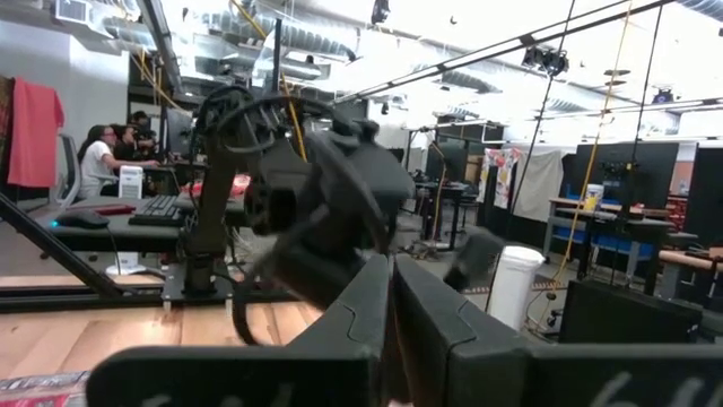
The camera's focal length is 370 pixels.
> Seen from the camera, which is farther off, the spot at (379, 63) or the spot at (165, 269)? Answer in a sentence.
The spot at (379, 63) is deeper.
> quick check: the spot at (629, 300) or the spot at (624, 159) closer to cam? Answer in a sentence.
The nearer one is the spot at (629, 300).
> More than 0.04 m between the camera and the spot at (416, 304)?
yes
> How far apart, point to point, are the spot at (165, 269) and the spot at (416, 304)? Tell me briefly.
roughly 0.86 m
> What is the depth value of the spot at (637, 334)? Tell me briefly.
Maybe 1.89 m.
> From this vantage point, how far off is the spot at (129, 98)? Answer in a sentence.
The camera is 4.75 m from the spot at (129, 98).
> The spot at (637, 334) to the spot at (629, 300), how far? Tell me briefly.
Roughly 0.17 m.
